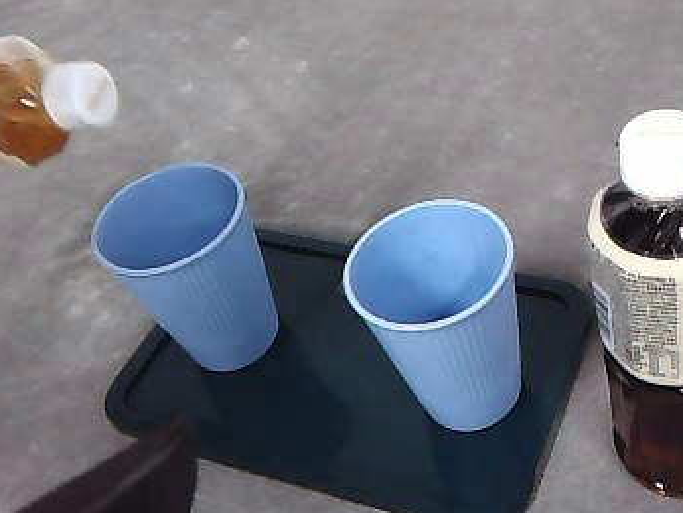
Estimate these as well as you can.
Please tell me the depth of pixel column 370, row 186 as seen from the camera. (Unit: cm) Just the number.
62.4
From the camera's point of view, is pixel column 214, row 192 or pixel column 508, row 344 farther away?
pixel column 214, row 192
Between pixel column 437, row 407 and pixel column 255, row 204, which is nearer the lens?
pixel column 437, row 407
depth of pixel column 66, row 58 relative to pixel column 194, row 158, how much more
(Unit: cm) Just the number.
14.7
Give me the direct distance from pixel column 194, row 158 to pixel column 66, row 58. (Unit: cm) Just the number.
22.5
